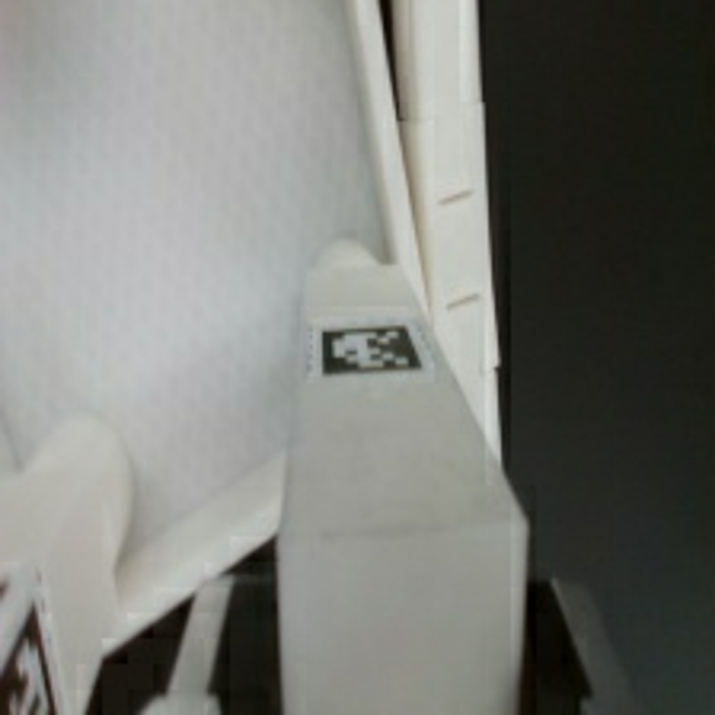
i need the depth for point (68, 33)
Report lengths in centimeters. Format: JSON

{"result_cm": 16.4}

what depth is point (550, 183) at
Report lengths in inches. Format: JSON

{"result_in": 7.8}

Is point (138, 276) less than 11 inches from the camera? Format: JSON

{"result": true}

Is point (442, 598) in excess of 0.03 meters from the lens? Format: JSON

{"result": true}

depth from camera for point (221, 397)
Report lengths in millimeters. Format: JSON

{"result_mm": 189}

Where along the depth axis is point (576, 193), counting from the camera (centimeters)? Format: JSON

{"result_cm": 20.0}

